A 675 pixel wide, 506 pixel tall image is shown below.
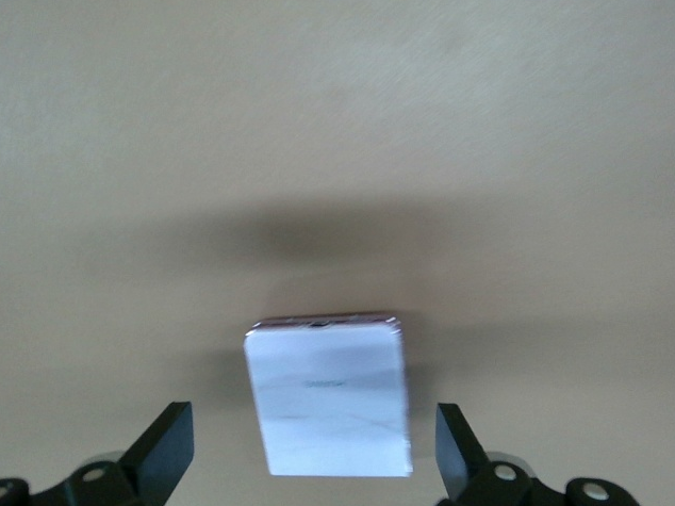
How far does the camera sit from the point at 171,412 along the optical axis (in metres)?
0.14

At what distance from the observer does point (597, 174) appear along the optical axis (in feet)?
0.55

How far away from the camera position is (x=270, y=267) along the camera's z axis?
0.632ft

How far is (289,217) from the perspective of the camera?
185 mm

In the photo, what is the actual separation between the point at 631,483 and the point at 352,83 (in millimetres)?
238

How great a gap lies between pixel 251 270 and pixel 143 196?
59 millimetres

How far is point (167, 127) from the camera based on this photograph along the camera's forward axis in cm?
17.9

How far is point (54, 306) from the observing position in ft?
0.68

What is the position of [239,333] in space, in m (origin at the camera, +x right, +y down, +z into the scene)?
(-0.049, 0.040, 0.204)

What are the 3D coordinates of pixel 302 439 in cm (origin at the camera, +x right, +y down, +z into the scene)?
(-1.6, 8.7, 19.0)

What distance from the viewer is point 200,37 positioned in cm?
16.8

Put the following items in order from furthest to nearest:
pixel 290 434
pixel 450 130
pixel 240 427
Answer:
1. pixel 240 427
2. pixel 290 434
3. pixel 450 130

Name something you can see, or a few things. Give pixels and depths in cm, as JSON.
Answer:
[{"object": "phone", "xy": [329, 396], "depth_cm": 18.3}]

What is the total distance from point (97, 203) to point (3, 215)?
0.05 m

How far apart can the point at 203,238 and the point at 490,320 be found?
13.8 cm

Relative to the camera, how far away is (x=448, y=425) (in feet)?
0.42

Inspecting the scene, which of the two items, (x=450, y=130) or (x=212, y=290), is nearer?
(x=450, y=130)

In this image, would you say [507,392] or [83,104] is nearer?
[83,104]
